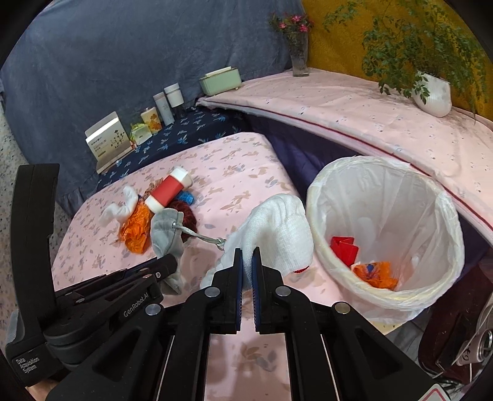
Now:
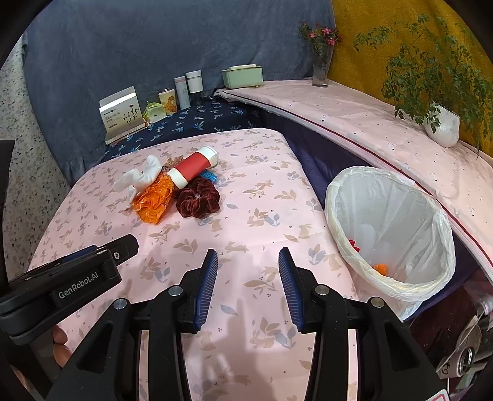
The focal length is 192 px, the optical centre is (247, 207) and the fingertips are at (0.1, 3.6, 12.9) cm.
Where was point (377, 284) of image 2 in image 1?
[368, 298]
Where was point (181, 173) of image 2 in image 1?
[157, 200]
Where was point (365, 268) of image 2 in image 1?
[352, 282]
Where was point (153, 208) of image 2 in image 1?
[137, 239]
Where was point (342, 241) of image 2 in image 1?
[324, 253]
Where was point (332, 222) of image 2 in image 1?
[313, 231]
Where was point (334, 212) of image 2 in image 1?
[316, 218]
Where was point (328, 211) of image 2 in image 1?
[309, 218]
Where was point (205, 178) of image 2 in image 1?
[180, 200]
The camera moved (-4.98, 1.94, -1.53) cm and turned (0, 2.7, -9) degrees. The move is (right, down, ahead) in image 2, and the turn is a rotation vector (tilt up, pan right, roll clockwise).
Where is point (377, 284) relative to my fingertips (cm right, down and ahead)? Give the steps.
In image 1: (368, 298)
Lens distortion: too large to triangulate
Depth ≈ 16.4 cm
Right of the camera ≈ 14.4 cm
Down from the camera ≈ 8.5 cm
Offset = (right, down, depth) - fingertips = (14.4, 8.5, 16.4) - (0.1, 3.6, 12.9) = (14.3, 4.9, 3.5) cm
Between the fingers? no
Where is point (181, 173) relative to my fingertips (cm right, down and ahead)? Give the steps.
In image 1: (157, 200)
Lens distortion: too large to triangulate
Depth ≈ 29.4 cm
Right of the camera ≈ -10.8 cm
Down from the camera ≈ -5.5 cm
Offset = (right, down, depth) - fingertips = (-10.8, -5.5, 29.4) - (0.1, 3.6, 12.9) = (-10.9, -9.1, 16.5) cm
Between the fingers? no
